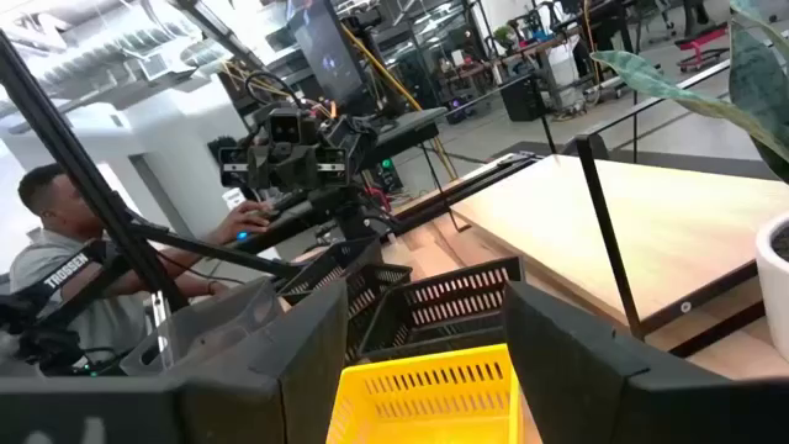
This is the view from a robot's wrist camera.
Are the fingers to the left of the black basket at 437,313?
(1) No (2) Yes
(2)
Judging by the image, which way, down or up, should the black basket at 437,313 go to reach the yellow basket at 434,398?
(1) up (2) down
(2)
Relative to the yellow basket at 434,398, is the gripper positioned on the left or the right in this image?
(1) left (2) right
(1)
